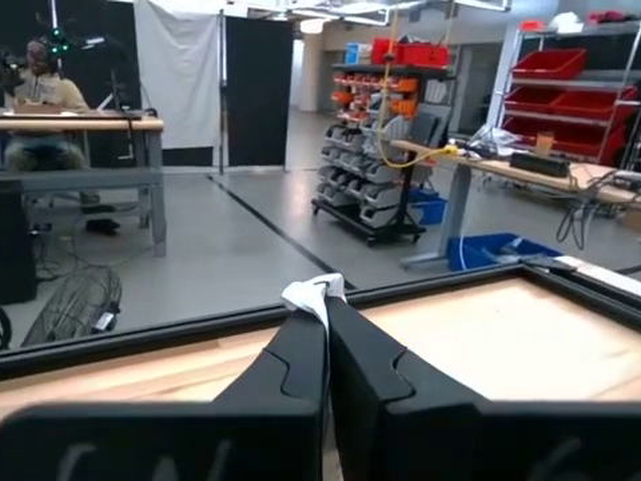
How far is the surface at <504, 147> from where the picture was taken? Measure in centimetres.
About 250.3 cm
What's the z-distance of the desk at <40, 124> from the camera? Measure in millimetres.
About 2082 mm
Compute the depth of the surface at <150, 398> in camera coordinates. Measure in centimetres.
About 36.1 cm
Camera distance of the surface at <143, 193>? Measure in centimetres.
About 270.9 cm
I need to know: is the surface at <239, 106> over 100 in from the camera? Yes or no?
Yes
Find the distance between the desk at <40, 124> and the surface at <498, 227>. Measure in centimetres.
About 314.2 cm
